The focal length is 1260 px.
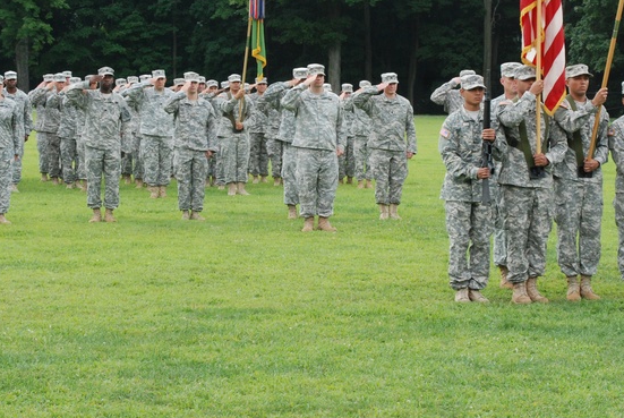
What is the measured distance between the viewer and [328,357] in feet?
30.0

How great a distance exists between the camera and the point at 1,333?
9.96 metres

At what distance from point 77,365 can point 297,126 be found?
348 inches

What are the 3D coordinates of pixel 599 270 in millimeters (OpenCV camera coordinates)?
(3070, 655, 13380)

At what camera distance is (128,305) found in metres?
11.3

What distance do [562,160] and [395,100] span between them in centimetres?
829

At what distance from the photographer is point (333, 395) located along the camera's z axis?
8053 mm

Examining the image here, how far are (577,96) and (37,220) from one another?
9.20 metres

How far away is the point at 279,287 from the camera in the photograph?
12.3 meters

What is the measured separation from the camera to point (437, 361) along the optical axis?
9016 millimetres

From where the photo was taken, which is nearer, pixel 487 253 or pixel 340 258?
pixel 487 253

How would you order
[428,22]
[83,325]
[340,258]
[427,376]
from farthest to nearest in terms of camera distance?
[428,22] > [340,258] > [83,325] > [427,376]

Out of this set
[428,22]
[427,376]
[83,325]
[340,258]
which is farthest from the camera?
[428,22]

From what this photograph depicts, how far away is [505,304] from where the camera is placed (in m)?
11.3

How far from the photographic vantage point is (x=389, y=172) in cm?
1854

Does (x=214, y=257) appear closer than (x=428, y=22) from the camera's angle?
Yes

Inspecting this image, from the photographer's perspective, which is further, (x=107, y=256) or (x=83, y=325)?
(x=107, y=256)

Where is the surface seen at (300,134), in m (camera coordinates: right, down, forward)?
(-0.15, -1.02, 17.21)

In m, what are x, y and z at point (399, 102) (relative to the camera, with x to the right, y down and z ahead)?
(1.36, -1.65, 19.54)

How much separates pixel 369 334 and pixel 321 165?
722 cm

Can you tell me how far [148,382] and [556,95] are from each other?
4567mm

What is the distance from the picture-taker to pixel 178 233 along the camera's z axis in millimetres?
16548

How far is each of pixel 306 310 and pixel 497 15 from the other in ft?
177
